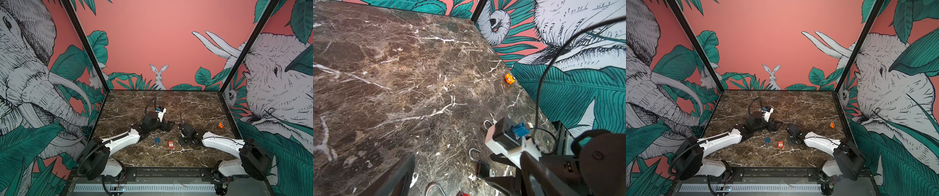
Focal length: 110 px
Query: how far is the black padlock at column 483, row 168 off the gripper centerline, left or right?
Result: right: 4.1 cm
Query: Using the camera on my hand, how far up or down is the black padlock at column 483, row 168 from where I point?
Result: down: 16.5 cm
Query: How far ahead, along the approach direction, is the black padlock at column 483, row 168 from the gripper fingers?
Result: 9.2 cm
